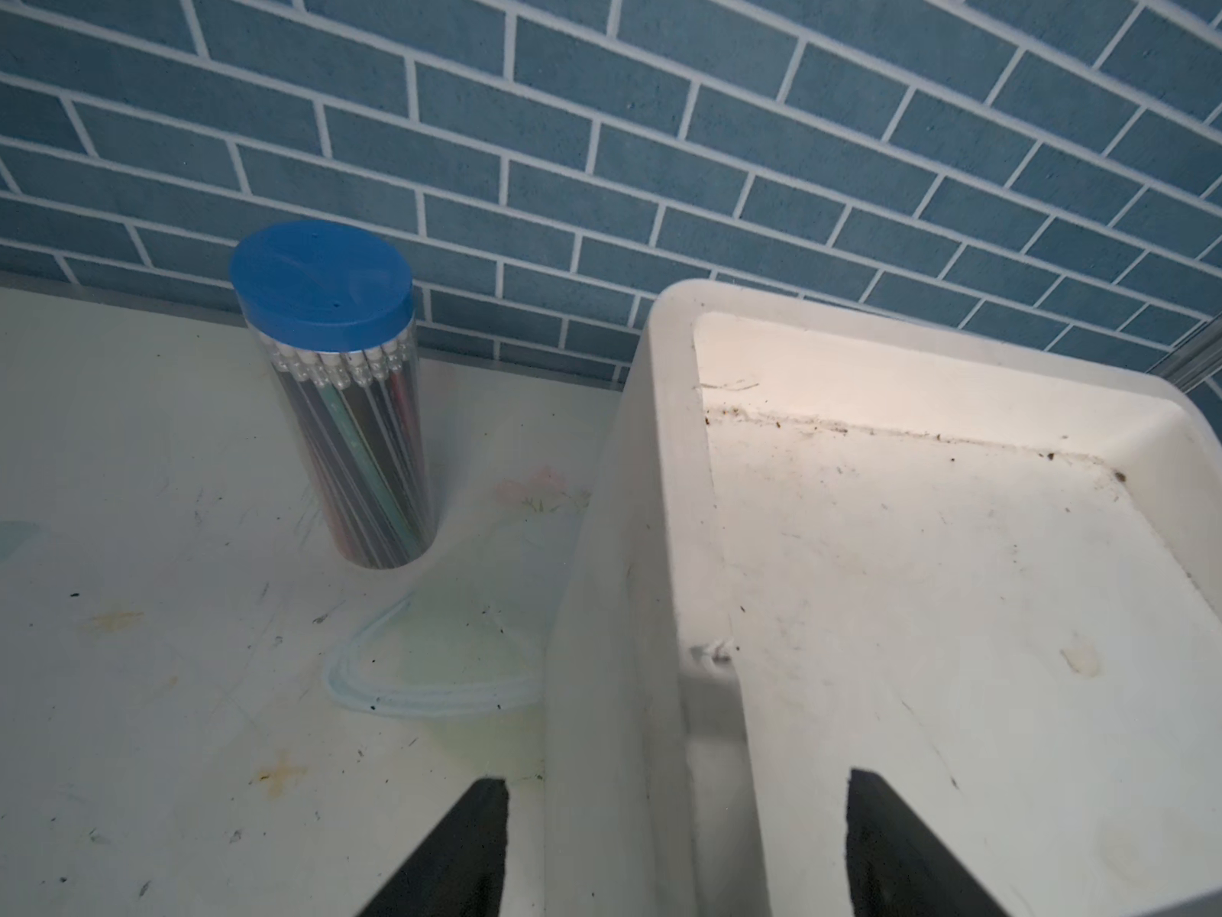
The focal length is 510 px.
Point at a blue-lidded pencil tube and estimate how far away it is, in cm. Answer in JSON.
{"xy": [321, 281], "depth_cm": 22.0}
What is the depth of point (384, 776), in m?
0.300
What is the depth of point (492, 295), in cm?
46.6
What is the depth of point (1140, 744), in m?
0.167
